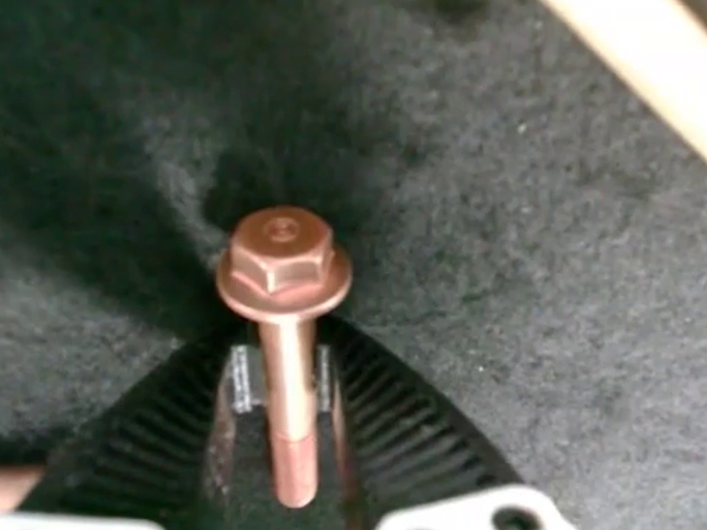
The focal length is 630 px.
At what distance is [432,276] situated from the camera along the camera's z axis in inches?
5.26

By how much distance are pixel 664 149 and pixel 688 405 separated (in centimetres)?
7.1

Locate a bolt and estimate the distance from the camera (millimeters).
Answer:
(280, 264), 99 millimeters

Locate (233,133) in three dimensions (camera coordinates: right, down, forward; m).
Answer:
(-0.021, -0.023, 0.111)

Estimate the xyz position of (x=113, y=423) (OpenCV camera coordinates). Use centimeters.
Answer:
(-3.5, 2.3, 9.1)

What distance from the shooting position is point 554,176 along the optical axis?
12.1 cm

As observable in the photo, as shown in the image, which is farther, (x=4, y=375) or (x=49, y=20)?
(x=4, y=375)

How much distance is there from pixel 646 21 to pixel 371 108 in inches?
1.75

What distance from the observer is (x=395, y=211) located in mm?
124

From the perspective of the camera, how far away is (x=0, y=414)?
0.490 feet

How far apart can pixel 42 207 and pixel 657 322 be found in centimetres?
13.0

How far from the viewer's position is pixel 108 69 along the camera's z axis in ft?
0.343

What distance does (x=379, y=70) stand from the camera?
0.352ft

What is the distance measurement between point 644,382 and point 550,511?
0.086m

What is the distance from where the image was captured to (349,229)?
0.126 meters

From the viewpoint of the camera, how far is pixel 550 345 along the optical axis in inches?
5.70

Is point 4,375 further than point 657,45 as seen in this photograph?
Yes
